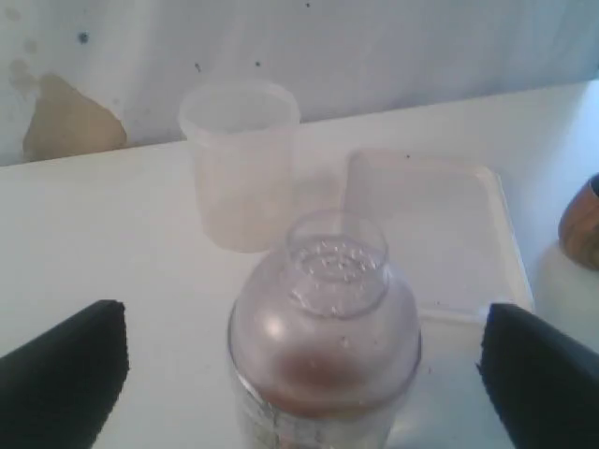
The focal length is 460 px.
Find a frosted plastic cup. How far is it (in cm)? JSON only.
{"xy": [244, 153], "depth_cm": 35.8}
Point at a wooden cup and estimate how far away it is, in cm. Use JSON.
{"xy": [578, 224], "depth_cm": 41.3}
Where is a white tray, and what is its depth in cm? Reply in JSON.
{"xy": [440, 210], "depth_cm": 49.3}
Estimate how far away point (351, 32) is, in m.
0.592
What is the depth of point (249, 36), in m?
0.547
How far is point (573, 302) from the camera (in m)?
0.405
